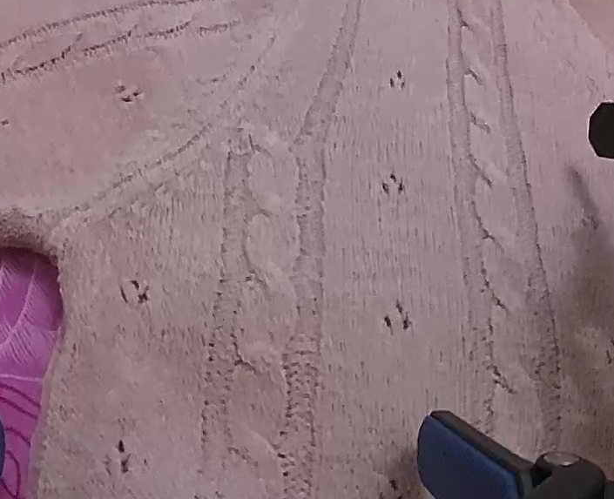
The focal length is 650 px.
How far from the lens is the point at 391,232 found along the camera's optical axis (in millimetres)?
200

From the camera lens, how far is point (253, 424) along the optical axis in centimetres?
16.6

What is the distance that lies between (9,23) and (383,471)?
22.2 centimetres

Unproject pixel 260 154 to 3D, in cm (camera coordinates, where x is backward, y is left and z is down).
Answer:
(-21.4, 1.5, -3.1)

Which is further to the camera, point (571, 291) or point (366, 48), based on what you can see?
point (366, 48)

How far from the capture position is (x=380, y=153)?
219mm

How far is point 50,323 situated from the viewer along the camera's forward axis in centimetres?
17.8

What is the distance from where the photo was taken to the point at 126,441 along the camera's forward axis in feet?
0.518

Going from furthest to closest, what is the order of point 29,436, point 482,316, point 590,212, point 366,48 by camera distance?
point 366,48 > point 590,212 > point 482,316 > point 29,436

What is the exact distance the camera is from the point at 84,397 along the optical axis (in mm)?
155

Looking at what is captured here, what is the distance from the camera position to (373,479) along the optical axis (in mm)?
160

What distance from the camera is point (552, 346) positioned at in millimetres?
184

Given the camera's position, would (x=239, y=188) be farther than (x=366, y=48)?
No

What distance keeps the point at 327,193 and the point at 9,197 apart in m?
0.100

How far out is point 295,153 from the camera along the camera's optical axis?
0.708 ft

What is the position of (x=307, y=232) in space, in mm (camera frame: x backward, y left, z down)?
(-199, 0, -5)

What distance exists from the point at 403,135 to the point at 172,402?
0.400ft

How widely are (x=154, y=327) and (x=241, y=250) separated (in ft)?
0.115

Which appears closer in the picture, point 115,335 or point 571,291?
point 115,335

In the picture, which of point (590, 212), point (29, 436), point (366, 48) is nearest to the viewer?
point (29, 436)

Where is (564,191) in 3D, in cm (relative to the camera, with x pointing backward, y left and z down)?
(-21.8, -9.2, -2.1)

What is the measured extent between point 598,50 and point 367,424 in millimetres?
207

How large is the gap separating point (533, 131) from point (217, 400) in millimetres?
152
